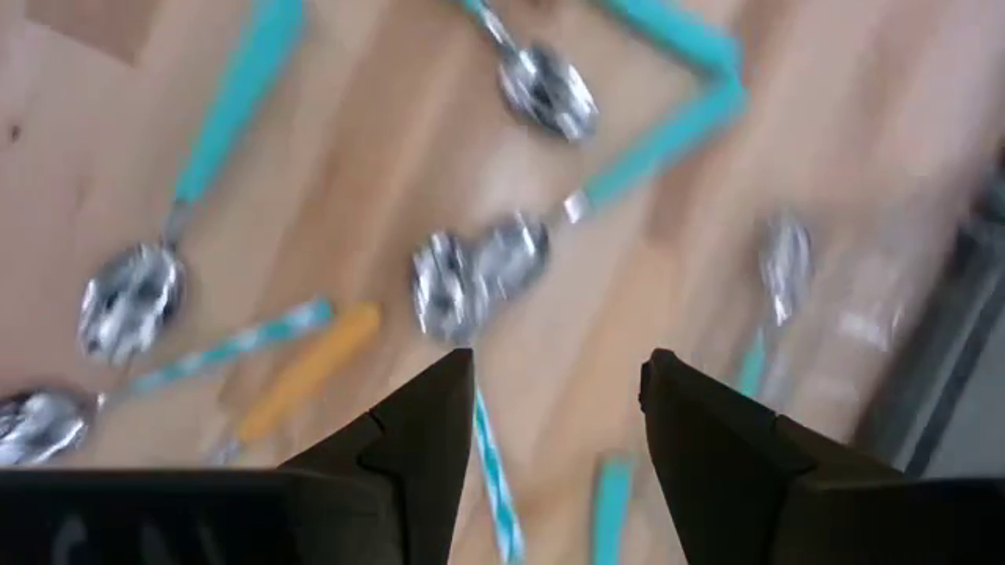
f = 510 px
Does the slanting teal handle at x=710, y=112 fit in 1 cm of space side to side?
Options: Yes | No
No
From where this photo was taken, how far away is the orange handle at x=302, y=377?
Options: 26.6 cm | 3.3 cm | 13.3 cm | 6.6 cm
26.6 cm
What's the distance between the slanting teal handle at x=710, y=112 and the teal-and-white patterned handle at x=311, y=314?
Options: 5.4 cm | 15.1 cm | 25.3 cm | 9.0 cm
25.3 cm
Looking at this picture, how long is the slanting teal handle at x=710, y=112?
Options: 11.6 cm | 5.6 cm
11.6 cm
